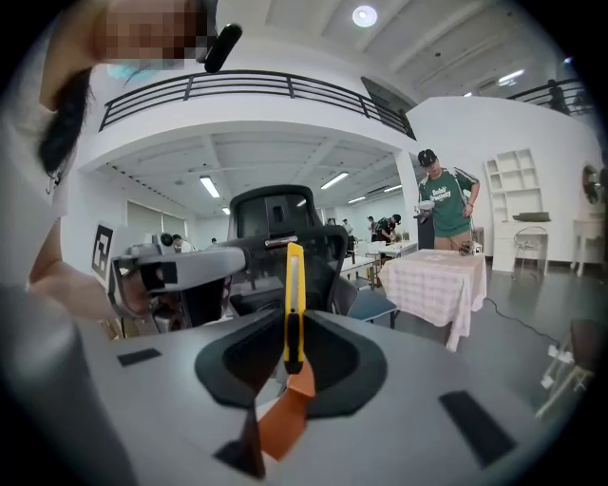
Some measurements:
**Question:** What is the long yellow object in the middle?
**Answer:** It's a utility knife with a retractable blade.

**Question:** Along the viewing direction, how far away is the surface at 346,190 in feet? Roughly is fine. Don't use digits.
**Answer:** Fourteen feet

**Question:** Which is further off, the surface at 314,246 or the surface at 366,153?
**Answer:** The surface at 366,153

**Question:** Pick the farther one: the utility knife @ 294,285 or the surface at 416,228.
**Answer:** The surface at 416,228

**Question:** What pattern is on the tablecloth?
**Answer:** It has a pale pink and white checked pattern.

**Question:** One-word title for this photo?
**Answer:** Workshop

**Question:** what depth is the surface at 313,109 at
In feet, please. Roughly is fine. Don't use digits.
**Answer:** Five feet

